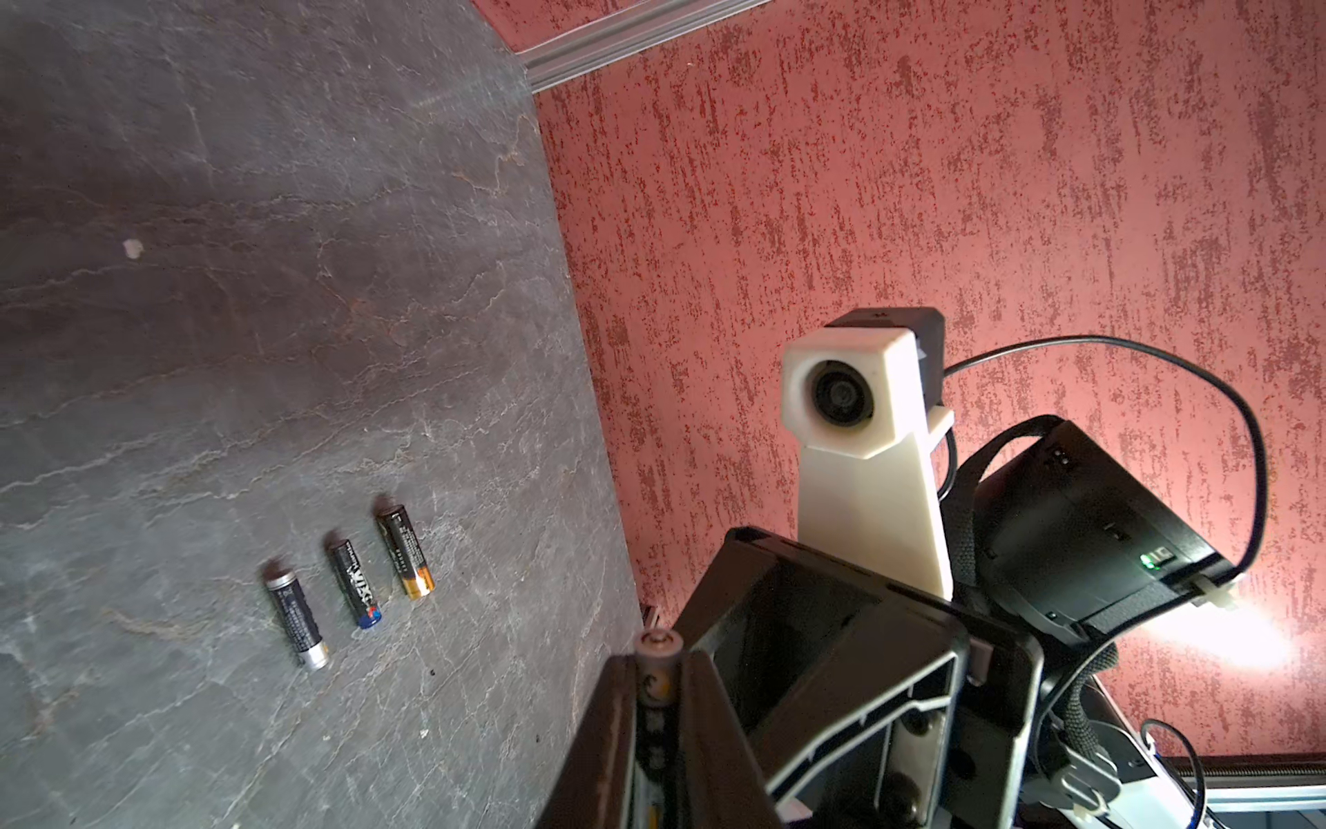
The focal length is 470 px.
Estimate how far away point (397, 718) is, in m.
0.24
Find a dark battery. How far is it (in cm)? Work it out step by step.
Pixel: (287, 594)
Edge pixels: (272, 560), (319, 668)
Apparent span = sqrt((319 - 272)**2 + (668 - 560)**2) = 118 px
Real span ~ 4.8 cm
Depth = focal length * real span / apparent span = 470 * 4.8 / 118 = 19.1 cm
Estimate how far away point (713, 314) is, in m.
0.64
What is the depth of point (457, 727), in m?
0.28
